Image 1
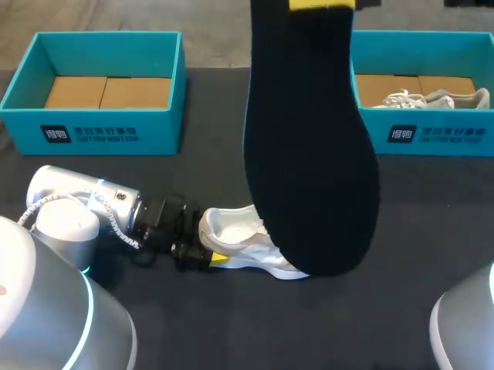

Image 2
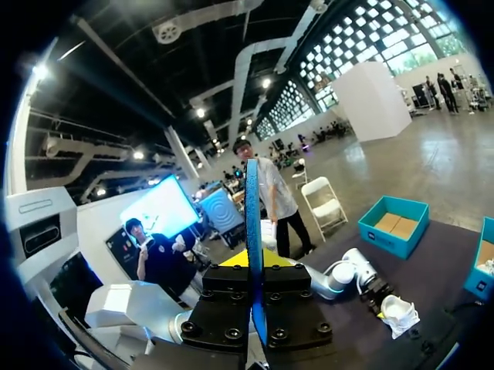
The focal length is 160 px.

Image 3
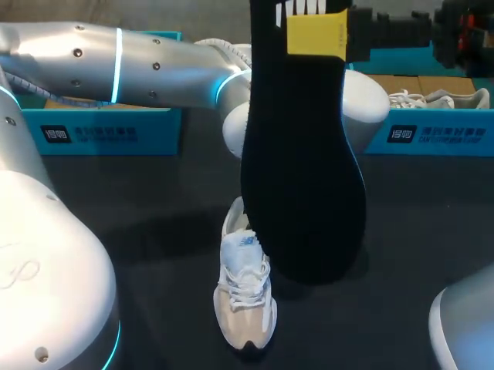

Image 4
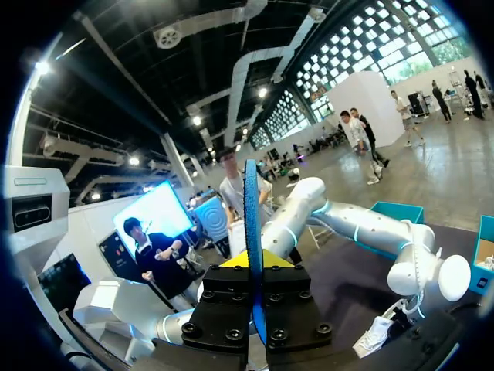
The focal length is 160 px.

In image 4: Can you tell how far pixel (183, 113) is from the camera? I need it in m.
5.7 m

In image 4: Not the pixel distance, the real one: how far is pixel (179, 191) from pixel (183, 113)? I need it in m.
3.2 m

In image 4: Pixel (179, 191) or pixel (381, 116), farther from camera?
Pixel (179, 191)

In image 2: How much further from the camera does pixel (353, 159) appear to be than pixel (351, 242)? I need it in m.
3.6 m

